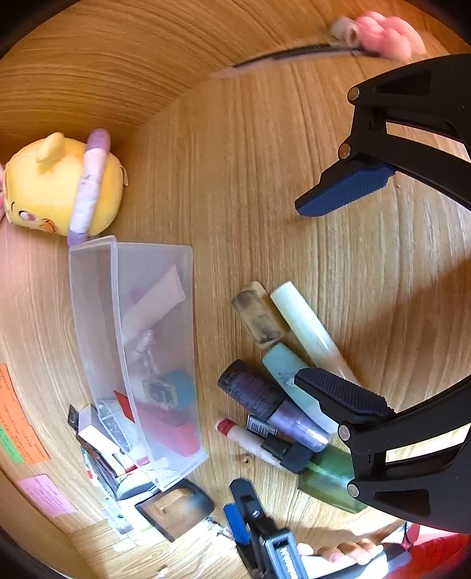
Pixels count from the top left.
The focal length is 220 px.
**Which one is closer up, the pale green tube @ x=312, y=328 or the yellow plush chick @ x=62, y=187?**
That's the pale green tube.

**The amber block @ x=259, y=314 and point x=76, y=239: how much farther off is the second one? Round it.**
Something like 2in.

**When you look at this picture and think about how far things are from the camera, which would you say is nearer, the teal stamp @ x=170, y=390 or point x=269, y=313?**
Point x=269, y=313 is nearer.

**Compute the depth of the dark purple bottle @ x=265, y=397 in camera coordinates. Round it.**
Close to 5in.

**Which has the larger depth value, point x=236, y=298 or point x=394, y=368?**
I think point x=236, y=298.

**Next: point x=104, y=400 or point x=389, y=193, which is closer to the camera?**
Point x=389, y=193 is closest.

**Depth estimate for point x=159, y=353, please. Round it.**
I'd say 6in.

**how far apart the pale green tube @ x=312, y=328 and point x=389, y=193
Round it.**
I get 3in.

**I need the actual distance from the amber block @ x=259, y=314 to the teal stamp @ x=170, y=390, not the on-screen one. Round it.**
I get 4in.

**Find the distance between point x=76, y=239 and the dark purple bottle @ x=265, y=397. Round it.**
That's roughly 9in.

